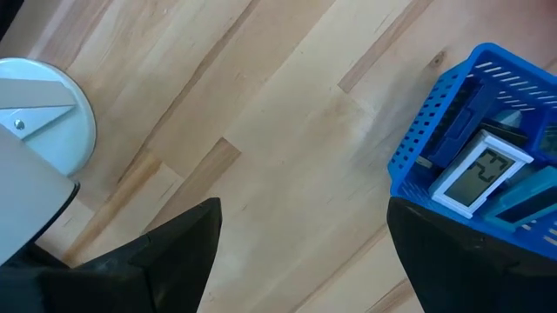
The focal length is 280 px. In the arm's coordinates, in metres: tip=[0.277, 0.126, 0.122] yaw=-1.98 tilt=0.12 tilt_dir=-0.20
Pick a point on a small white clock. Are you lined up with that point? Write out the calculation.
Small white clock: at (478, 170)
Going straight down, the gripper lands at: (297, 145)
Offset right in the image: about 0.133 m
Offset up in the image: about -0.012 m
Image right, in the arm's axes = (cos(yaw), sin(yaw)) = (cos(-1.98), sin(-1.98)) = (-0.398, -0.917)
Image up, in the arm's axes = (-sin(yaw), cos(yaw)) = (0.917, -0.398)
Move = offset right * image right + offset up * image up = 0.133 * (-0.398, -0.917) + (-0.012) * (0.917, -0.398) = (-0.064, -0.117) m
Goal = tip + move = (0.277, 0.126) + (-0.064, -0.117) = (0.213, 0.009) m
Distance to move = sqrt((-0.064)^2 + (-0.117)^2) = 0.133 m
Lined up (within 0.02 m)? 0.133 >= 0.02, so no
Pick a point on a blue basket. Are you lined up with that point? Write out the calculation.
Blue basket: at (430, 130)
Going straight down, the gripper lands at: (297, 145)
Offset right in the image: about 0.085 m
Offset up in the image: about 0.020 m
Image right, in the arm's axes = (cos(yaw), sin(yaw)) = (cos(-1.98), sin(-1.98)) = (-0.398, -0.917)
Image up, in the arm's axes = (-sin(yaw), cos(yaw)) = (0.917, -0.398)
Move = offset right * image right + offset up * image up = 0.085 * (-0.398, -0.917) + 0.020 * (0.917, -0.398) = (-0.015, -0.086) m
Goal = tip + move = (0.277, 0.126) + (-0.015, -0.086) = (0.262, 0.040) m
Distance to move = sqrt((-0.015)^2 + (-0.086)^2) = 0.087 m
Lined up (within 0.02 m)? 0.087 >= 0.02, so no
